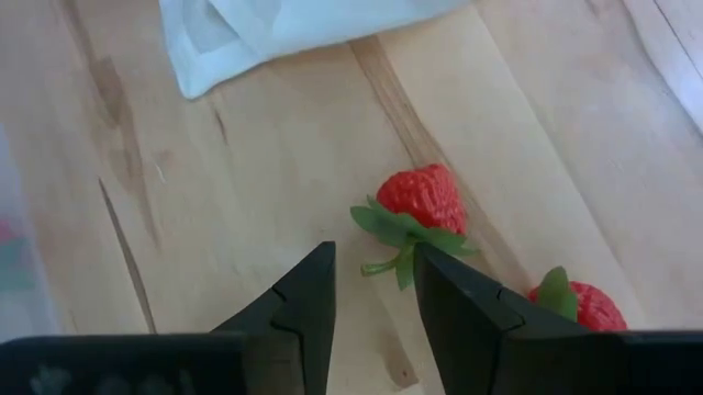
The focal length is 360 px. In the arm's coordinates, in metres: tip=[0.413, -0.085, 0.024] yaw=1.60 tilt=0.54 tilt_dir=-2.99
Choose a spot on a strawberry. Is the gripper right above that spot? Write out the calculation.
Strawberry: at (423, 200)
Going straight down, the gripper lands at: (382, 257)
Error right in the image ≈ 0.013 m
Error up in the image ≈ 0.019 m
Image right, in the arm's axes = (cos(yaw), sin(yaw)) = (cos(1.60), sin(1.60)) = (-0.029, 1.000)
Image up, in the arm's axes = (-sin(yaw), cos(yaw)) = (-1.000, -0.029)
Move = error right * image right + error up * image up = 0.013 * (-0.029, 1.000) + 0.019 * (-1.000, -0.029) = (-0.019, 0.012) m
Goal = tip + move = (0.413, -0.085) + (-0.019, 0.012) = (0.394, -0.073) m
Distance to move = sqrt((-0.019)^2 + 0.012^2) = 0.022 m
Lined up (within 0.02 m)? 0.022 >= 0.02, so no
